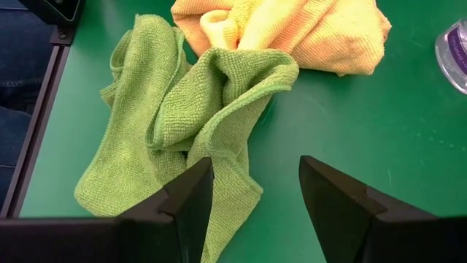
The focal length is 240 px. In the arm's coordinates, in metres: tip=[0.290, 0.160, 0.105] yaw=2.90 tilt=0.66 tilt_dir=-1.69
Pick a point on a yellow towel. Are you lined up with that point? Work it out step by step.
Yellow towel: at (331, 32)
Where the gripper would land if lowered straight down: (255, 183)
Error right in the picture ~ 0.065 m
Error up in the picture ~ 0.119 m
Picture right, in the arm's axes = (cos(yaw), sin(yaw)) = (cos(2.90), sin(2.90)) = (-0.971, 0.239)
Picture up, in the arm's axes = (-sin(yaw), cos(yaw)) = (-0.239, -0.971)
Move = error right * picture right + error up * picture up = 0.065 * (-0.971, 0.239) + 0.119 * (-0.239, -0.971) = (-0.092, -0.100) m
Goal = tip + move = (0.290, 0.160) + (-0.092, -0.100) = (0.198, 0.060) m
Distance to move = sqrt((-0.092)**2 + (-0.100)**2) = 0.136 m
Lined up (within 0.02 m)? 0.136 >= 0.02, so no
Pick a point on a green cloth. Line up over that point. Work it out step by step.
Green cloth: at (187, 109)
Where the gripper would land if lowered straight down: (255, 183)
Error right in the picture ~ -0.045 m
Error up in the picture ~ 0.046 m
Picture right, in the arm's axes = (cos(yaw), sin(yaw)) = (cos(2.90), sin(2.90)) = (-0.971, 0.239)
Picture up, in the arm's axes = (-sin(yaw), cos(yaw)) = (-0.239, -0.971)
Move = error right * picture right + error up * picture up = -0.045 * (-0.971, 0.239) + 0.046 * (-0.239, -0.971) = (0.033, -0.055) m
Goal = tip + move = (0.290, 0.160) + (0.033, -0.055) = (0.323, 0.105) m
Distance to move = sqrt(0.033**2 + (-0.055)**2) = 0.064 m
Lined up to begin with (within 0.02 m)? 0.064 >= 0.02, so no
